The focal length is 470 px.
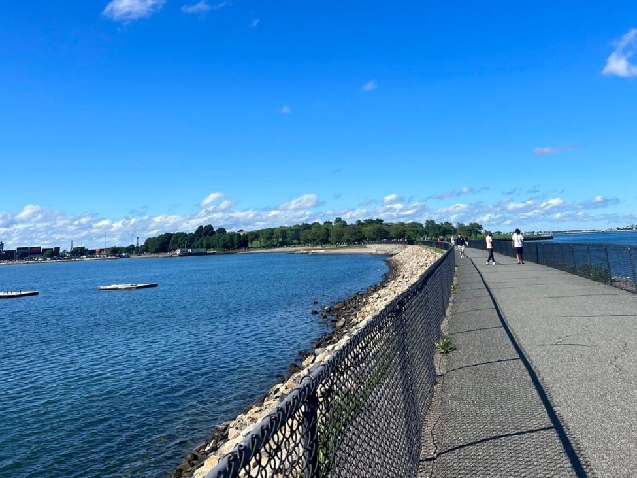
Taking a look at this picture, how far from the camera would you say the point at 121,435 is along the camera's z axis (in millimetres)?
11059

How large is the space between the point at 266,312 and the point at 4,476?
20.4 metres

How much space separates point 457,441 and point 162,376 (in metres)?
13.2

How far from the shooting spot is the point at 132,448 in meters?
10.4

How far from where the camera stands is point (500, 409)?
522 cm

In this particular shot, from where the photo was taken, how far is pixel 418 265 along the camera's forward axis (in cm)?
4219

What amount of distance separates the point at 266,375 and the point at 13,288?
7411 cm

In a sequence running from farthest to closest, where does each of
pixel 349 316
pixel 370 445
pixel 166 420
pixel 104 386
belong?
1. pixel 349 316
2. pixel 104 386
3. pixel 166 420
4. pixel 370 445

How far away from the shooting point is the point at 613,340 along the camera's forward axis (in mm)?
8007

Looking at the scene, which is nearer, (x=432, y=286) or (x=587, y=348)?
(x=587, y=348)

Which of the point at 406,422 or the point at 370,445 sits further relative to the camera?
the point at 406,422

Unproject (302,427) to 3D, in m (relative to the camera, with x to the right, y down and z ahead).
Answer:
(-0.08, 0.94, 2.36)

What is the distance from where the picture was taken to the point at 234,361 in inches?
676

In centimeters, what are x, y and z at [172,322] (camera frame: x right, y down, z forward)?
(-868, 499, 2827)

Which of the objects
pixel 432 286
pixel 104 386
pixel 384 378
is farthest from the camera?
pixel 104 386

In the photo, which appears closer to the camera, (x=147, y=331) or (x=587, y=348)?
(x=587, y=348)

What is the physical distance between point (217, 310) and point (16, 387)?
54.5 feet

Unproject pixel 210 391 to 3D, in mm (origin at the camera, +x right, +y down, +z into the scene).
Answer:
(-3151, 4458, 13870)

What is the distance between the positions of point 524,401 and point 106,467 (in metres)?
8.37

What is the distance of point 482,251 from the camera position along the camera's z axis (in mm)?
49236

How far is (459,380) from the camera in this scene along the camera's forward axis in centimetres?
656

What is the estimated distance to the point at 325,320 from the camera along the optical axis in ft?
84.2

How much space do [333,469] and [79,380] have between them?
1631 cm
